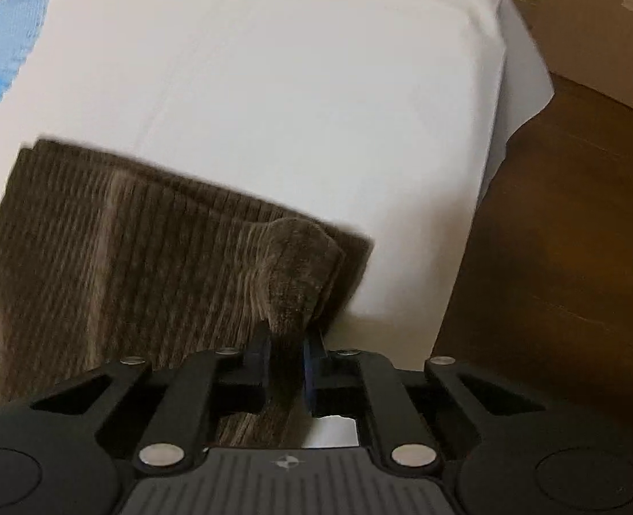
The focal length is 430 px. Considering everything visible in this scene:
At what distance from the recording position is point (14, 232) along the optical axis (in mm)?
219

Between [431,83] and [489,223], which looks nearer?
[431,83]

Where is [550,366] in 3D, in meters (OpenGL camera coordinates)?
(0.326, -0.155, -0.521)

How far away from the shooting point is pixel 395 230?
19.7 cm

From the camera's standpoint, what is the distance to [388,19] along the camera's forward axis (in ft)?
0.76

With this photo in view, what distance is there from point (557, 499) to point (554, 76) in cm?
77.3

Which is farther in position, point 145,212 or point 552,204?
point 552,204

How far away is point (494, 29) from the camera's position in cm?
22.1

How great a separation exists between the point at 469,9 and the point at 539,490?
26.5 cm

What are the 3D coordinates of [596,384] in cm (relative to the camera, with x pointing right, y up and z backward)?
(40.4, -18.7, -50.3)

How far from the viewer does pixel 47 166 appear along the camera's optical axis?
0.737 ft

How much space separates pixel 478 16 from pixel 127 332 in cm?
26.8

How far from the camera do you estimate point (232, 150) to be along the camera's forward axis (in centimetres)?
22.3

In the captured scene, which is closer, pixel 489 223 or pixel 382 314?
pixel 382 314

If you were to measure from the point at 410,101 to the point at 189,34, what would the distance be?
0.523 feet

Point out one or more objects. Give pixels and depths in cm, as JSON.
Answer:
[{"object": "pants", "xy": [110, 270], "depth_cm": 19.1}, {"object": "white sheet", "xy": [293, 46], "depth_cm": 23.7}]

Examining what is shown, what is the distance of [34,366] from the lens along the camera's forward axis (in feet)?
0.66

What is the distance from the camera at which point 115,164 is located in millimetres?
222
